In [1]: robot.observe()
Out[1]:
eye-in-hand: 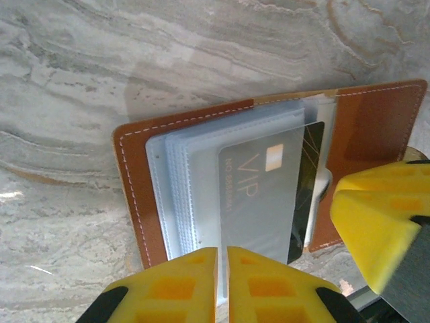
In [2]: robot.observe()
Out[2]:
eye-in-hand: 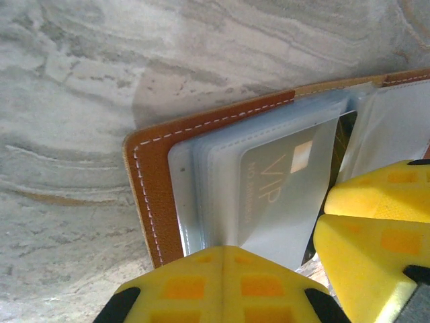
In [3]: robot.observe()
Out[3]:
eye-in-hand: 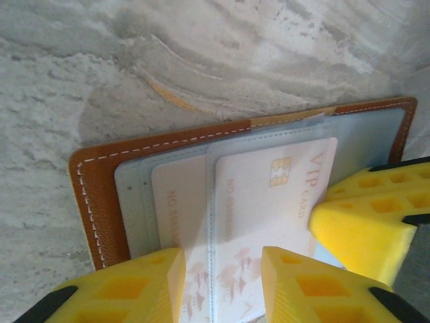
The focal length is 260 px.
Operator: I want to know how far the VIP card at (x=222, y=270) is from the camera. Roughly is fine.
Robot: 0.11 meters.
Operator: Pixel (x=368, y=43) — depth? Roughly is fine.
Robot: 0.11 meters.
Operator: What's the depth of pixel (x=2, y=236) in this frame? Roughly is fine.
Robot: 0.07 meters.
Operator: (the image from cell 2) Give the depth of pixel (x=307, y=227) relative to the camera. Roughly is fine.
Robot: 0.12 meters.
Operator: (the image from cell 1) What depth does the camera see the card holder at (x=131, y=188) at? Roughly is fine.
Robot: 0.10 meters.
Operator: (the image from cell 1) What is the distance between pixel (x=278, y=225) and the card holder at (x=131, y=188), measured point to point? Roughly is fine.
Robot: 0.07 meters.
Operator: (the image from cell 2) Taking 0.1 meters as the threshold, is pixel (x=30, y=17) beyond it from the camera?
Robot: No.
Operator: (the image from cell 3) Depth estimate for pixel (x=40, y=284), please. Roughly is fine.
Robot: 0.08 meters.
